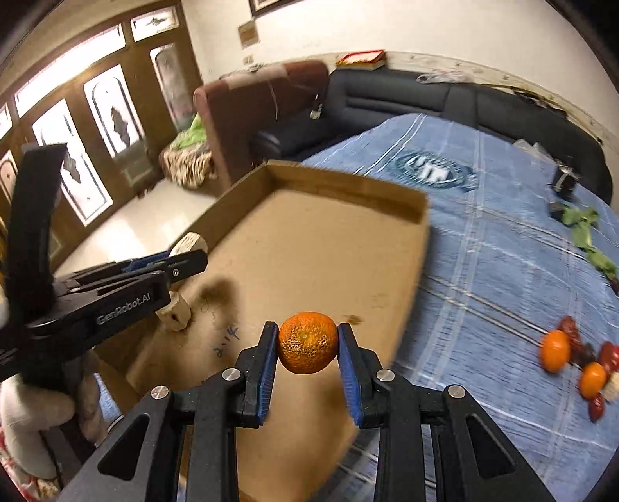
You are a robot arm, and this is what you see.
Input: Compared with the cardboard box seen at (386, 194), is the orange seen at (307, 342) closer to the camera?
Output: Yes.
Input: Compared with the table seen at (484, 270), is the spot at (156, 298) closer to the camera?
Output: Yes.
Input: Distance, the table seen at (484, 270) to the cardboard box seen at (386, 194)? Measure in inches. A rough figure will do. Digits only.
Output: 5
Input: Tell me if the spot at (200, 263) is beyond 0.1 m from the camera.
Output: Yes.
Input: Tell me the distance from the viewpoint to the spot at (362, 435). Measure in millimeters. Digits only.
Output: 116
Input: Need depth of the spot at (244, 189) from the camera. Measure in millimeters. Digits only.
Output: 269
